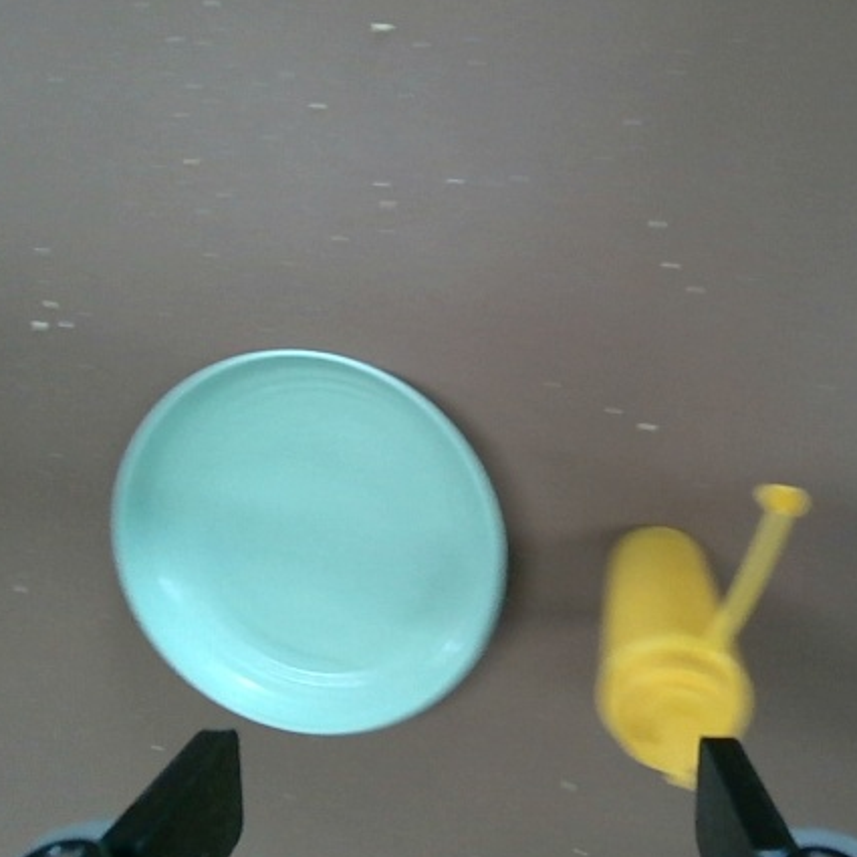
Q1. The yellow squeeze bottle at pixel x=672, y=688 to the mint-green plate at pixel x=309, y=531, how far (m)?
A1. 0.226

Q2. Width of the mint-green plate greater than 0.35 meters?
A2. no

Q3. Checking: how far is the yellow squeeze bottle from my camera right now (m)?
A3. 0.251

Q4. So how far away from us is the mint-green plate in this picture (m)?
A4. 0.406

